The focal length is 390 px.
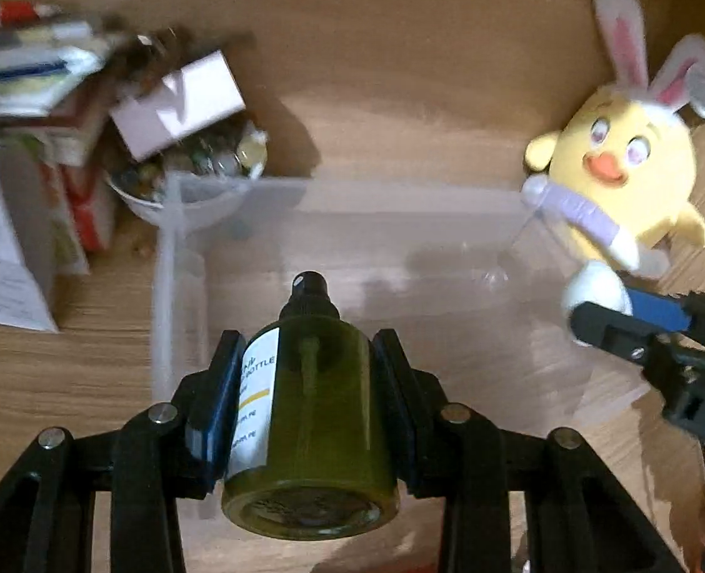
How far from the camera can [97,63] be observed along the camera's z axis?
0.391ft

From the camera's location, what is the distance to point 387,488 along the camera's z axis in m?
0.074

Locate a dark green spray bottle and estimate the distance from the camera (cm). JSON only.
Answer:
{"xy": [311, 422], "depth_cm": 7.8}

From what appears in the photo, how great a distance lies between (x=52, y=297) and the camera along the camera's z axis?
17.1cm

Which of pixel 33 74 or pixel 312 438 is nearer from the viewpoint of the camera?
pixel 312 438

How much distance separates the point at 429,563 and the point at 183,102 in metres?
0.281

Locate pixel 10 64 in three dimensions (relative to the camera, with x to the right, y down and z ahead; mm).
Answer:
(-155, -98, 99)

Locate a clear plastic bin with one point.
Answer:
(186, 209)

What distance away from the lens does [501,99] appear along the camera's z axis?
31.9 cm

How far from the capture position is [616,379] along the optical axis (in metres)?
0.271

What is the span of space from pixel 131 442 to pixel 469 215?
0.242 m

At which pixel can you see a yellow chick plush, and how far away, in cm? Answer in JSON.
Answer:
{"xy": [624, 165], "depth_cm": 26.1}

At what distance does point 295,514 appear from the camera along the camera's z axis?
0.077 m

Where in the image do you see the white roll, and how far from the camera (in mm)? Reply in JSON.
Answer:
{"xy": [595, 290], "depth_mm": 172}

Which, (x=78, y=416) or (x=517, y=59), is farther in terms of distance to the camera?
(x=517, y=59)

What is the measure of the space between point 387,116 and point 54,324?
0.971ft

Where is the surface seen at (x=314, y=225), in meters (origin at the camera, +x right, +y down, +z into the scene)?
(-0.022, -0.035, 0.223)

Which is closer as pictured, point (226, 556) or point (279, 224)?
point (226, 556)

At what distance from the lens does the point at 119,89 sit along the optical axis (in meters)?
0.168

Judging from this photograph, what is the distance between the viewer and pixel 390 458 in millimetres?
81

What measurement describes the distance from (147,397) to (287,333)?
0.423ft
